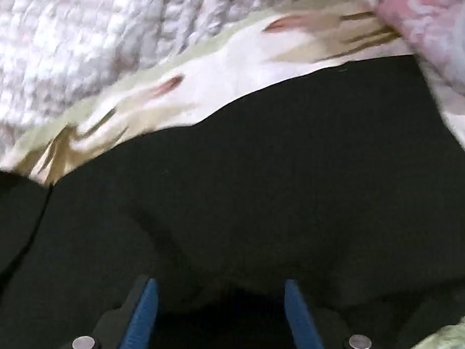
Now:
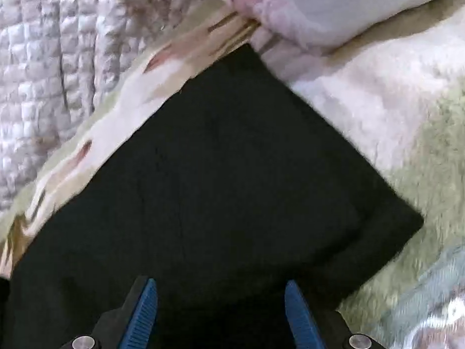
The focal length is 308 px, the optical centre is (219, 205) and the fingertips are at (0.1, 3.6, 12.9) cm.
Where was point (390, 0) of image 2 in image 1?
out of view
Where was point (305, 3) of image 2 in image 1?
out of view
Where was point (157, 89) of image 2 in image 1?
[280, 54]
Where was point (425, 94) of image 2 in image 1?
out of view
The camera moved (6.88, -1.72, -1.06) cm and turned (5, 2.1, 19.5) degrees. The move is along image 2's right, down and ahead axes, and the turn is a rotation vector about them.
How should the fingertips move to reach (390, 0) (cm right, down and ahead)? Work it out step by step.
Match in image 1: out of view, so can't triangulate
Depth ~ 12.4 cm
Right of the camera ~ 9.6 cm
Down from the camera ~ -11.5 cm
From the fingertips = (right, down, depth) - fingertips = (9.6, -11.5, 12.4) - (0.1, 3.6, 12.9) = (9.5, -15.1, -0.5) cm
Between the fingers? no
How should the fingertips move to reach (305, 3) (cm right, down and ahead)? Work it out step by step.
Match in image 1: out of view, so can't triangulate
Depth ~ 14.9 cm
Right of the camera ~ 5.1 cm
Down from the camera ~ -11.9 cm
From the fingertips = (right, down, depth) - fingertips = (5.1, -11.9, 14.9) - (0.1, 3.6, 12.9) = (5.0, -15.5, 2.0) cm
Between the fingers? no
